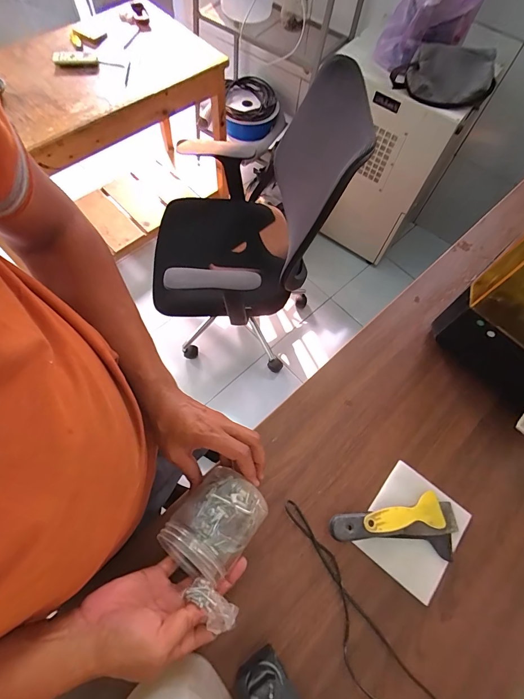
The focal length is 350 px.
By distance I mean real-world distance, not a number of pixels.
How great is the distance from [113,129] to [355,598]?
49.54 inches

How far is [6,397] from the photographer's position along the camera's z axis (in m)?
0.23

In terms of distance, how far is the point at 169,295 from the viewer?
1126mm

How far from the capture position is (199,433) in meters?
0.42

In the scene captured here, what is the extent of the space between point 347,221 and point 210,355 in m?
0.86

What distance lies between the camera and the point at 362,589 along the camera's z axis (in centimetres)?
46.5

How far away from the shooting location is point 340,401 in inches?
22.21

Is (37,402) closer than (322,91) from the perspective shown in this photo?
Yes

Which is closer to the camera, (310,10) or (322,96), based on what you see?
(322,96)

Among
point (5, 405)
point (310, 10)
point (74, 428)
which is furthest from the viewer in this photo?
point (310, 10)

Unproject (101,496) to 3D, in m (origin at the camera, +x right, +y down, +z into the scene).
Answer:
(-0.141, 0.129, 0.305)

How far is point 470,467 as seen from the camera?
0.52m

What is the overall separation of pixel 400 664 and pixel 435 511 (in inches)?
7.25

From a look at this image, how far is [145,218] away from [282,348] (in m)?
0.87

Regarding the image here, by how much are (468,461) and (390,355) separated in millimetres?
198

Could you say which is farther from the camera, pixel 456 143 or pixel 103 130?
pixel 456 143

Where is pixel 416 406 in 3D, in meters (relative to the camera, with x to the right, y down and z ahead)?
(0.249, 0.092, 0.562)

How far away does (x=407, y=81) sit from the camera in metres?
1.00

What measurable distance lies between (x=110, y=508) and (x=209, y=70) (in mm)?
1292

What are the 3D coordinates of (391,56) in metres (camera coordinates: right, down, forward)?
(0.383, -0.870, 1.031)

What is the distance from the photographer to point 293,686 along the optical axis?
0.41 meters

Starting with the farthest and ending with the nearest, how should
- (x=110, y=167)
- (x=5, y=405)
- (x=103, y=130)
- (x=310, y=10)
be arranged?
(x=110, y=167), (x=310, y=10), (x=103, y=130), (x=5, y=405)

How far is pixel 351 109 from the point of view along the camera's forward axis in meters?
0.84
